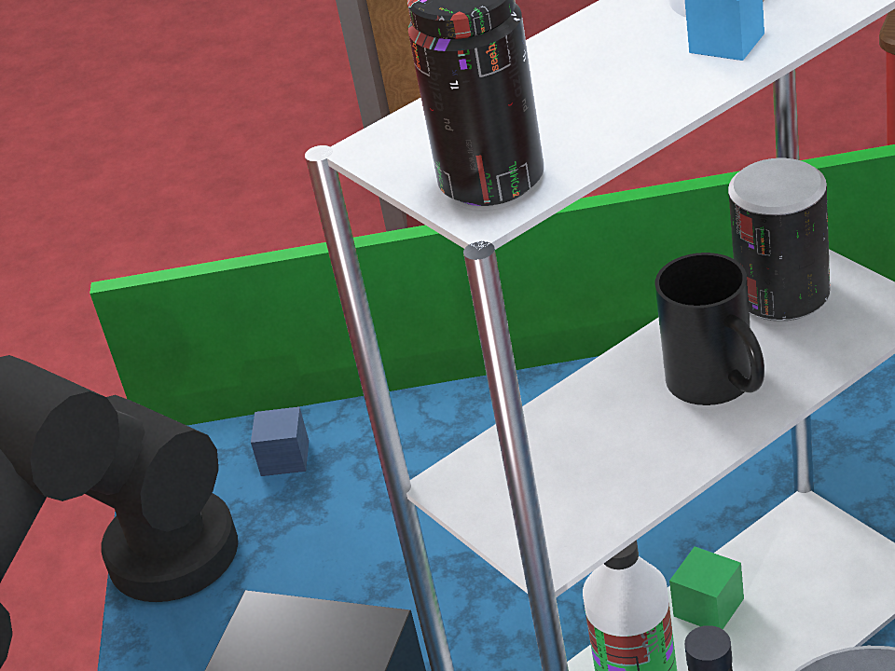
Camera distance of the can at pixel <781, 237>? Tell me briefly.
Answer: Estimated at 1.36 metres.
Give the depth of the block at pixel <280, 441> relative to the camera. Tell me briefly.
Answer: It's roughly 1.80 metres from the lens.
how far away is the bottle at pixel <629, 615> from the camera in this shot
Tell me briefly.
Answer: 1.43 metres, roughly.
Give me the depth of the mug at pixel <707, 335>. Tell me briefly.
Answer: I'd say 1.31 metres.
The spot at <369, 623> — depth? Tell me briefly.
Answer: About 1.52 metres.
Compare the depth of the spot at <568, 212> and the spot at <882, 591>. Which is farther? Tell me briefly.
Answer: The spot at <568, 212> is further.
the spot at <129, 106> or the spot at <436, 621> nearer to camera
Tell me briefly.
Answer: The spot at <436, 621>.
